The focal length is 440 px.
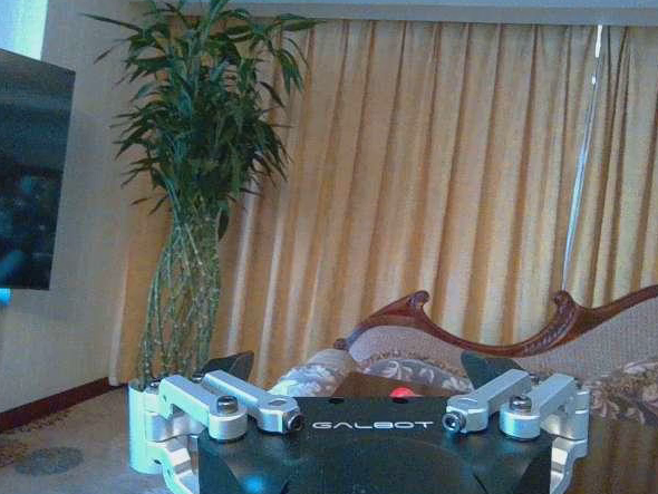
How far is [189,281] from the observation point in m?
1.980

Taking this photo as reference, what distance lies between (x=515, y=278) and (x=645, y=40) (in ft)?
4.499

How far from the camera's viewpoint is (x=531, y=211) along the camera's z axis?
88.38 inches

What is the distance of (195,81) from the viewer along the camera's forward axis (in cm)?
181.1

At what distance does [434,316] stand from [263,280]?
97.5 cm

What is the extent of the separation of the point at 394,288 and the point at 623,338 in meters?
1.073

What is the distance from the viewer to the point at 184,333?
205.9 cm

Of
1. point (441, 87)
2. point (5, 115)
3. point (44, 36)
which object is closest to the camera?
point (5, 115)

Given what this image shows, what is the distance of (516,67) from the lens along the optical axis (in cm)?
230.9

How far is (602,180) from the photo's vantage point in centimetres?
219.6

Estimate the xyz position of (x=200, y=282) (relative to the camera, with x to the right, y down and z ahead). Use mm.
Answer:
(-586, 164, 2007)

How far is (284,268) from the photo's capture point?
2.506 m

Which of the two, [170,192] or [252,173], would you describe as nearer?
[170,192]

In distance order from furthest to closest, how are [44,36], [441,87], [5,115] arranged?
[441,87], [44,36], [5,115]

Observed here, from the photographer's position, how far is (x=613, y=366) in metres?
1.560

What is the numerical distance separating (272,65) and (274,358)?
5.539 feet

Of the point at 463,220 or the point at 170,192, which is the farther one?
the point at 463,220

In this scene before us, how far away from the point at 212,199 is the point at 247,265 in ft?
2.332

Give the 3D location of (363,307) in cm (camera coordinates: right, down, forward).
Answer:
(18.9, 33.3, 241.3)

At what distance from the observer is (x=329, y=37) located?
2.532 metres

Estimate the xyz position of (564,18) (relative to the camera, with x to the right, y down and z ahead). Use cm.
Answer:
(119.0, -115.4, 220.0)

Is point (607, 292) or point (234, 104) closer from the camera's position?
point (234, 104)

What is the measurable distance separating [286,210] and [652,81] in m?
2.015
